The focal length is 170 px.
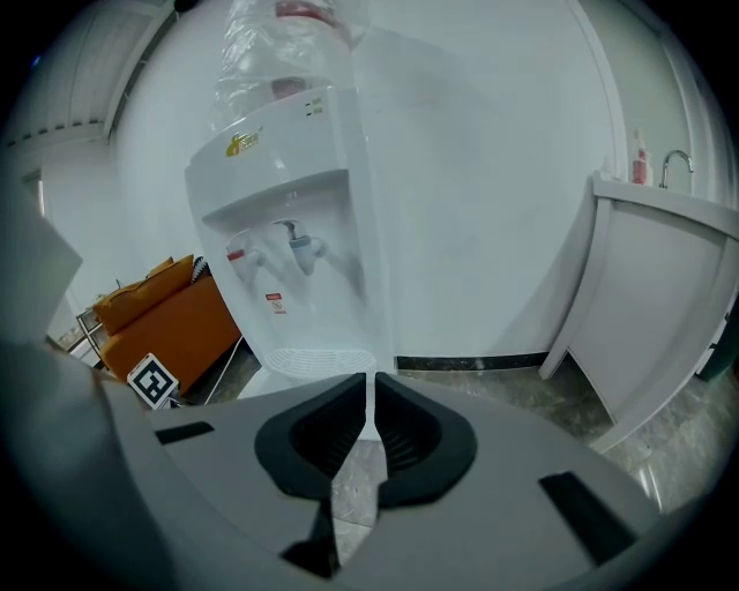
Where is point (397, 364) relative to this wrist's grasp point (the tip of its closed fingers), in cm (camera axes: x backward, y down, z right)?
(-64.5, 26.9, 12.9)

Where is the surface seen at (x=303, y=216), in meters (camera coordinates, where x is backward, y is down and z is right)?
(-0.219, -0.104, -0.092)

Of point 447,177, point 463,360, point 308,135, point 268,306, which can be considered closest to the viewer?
point 308,135

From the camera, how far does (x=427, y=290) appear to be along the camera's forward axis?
0.555 metres

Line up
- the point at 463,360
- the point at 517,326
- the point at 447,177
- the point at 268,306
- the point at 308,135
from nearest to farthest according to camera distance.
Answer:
the point at 308,135 < the point at 268,306 < the point at 447,177 < the point at 517,326 < the point at 463,360

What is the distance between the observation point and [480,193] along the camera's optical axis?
388 mm

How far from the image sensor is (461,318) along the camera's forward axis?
1.901ft

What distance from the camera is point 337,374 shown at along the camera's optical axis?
0.939 ft

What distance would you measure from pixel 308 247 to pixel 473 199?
0.453 metres

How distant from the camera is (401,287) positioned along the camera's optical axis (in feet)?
1.866

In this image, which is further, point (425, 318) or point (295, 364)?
point (425, 318)

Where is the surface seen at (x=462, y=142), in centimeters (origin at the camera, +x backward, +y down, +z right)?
(-33.5, -38.6, 23.5)

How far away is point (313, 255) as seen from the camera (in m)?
0.244

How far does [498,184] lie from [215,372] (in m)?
1.443

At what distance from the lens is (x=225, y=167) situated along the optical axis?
0.158m

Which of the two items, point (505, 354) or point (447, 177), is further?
point (505, 354)

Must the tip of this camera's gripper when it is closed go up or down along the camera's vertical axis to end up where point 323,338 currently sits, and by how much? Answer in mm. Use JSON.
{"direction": "down", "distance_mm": 33}

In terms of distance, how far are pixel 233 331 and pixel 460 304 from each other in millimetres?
1126

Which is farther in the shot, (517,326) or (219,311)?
(219,311)

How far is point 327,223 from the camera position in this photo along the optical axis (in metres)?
0.221

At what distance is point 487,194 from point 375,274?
42.8 centimetres

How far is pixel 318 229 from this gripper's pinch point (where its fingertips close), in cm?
19.6

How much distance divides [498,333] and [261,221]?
78.6cm

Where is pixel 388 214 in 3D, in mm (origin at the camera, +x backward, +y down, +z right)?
(-468, -223, 50)

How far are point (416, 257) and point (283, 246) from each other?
38.1 centimetres

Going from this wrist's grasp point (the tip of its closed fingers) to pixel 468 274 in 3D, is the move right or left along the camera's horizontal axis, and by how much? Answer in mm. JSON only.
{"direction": "right", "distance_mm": 310}

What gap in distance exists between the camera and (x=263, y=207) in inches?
8.21
